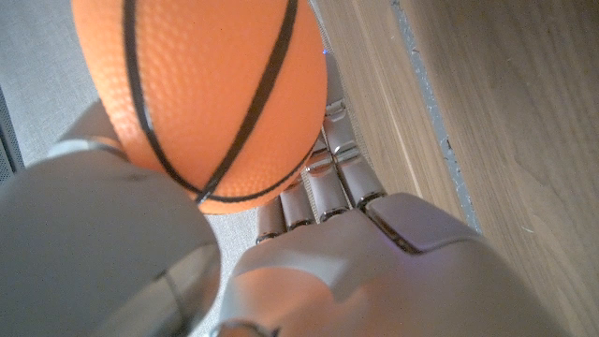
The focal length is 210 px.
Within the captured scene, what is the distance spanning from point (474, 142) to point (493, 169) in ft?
0.100

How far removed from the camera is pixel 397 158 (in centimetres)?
39.5

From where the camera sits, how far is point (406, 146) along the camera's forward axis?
0.352 meters

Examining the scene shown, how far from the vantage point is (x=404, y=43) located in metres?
0.291

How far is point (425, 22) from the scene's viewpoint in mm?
246

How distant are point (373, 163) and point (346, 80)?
0.213 meters

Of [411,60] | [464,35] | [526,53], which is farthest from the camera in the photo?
[411,60]

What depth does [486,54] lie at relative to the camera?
0.612ft

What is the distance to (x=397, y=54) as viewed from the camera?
315 mm

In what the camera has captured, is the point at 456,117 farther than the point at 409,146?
No

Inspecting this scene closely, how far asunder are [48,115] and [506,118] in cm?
90.1

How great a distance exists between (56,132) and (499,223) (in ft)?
2.926

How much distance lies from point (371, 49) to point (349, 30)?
106mm

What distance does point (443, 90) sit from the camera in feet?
0.803

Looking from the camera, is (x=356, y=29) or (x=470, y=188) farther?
(x=356, y=29)

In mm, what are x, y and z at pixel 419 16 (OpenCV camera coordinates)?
(150, -174, 253)

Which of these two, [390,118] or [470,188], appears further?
[390,118]

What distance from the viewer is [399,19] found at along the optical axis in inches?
11.48

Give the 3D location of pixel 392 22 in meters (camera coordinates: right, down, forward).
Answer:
(0.143, -0.202, 0.307)

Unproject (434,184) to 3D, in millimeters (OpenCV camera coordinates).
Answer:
(204, 15, 305)

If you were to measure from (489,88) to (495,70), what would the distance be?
0.57 inches

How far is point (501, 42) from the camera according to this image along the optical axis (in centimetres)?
17.3

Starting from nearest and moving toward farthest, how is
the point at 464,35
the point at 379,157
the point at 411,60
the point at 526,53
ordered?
the point at 526,53 < the point at 464,35 < the point at 411,60 < the point at 379,157
